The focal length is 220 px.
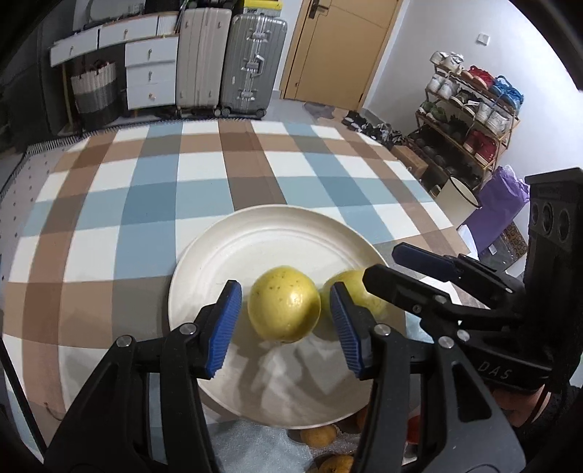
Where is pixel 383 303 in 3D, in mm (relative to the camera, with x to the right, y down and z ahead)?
(82, 63, 166)

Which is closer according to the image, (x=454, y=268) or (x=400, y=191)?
(x=454, y=268)

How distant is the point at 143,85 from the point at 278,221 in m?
1.659

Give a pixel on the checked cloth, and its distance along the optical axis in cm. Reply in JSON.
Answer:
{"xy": [145, 189], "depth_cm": 23.4}

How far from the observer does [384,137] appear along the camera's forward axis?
5.791 ft

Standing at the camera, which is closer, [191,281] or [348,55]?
[191,281]

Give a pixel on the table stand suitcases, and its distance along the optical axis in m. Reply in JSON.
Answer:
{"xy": [233, 62], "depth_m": 1.185}

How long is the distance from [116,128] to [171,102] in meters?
0.467

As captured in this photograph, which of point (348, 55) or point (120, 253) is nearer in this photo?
point (120, 253)

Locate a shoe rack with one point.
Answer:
(470, 108)

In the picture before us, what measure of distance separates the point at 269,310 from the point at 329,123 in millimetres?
2096

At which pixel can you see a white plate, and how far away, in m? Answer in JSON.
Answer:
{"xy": [203, 255], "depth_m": 0.179}

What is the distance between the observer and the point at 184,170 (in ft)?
0.887

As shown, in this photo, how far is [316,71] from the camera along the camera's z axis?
195.8 centimetres

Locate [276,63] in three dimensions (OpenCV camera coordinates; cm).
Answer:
(-5.9, -115.9, 127.4)

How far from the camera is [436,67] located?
1054mm

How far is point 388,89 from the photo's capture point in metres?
2.049

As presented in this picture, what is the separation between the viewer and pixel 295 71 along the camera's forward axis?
1.910 m

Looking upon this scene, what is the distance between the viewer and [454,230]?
0.342 metres

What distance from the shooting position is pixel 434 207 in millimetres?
372

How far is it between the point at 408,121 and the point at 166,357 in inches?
100.51
